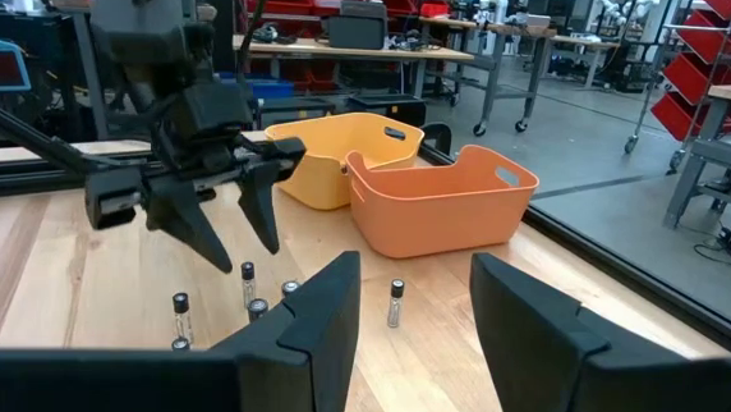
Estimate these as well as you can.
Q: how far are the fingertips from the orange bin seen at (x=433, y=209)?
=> approximately 31.5 centimeters
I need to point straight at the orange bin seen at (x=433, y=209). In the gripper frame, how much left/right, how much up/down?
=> right: 4.4 centimeters; down: 10.7 centimeters
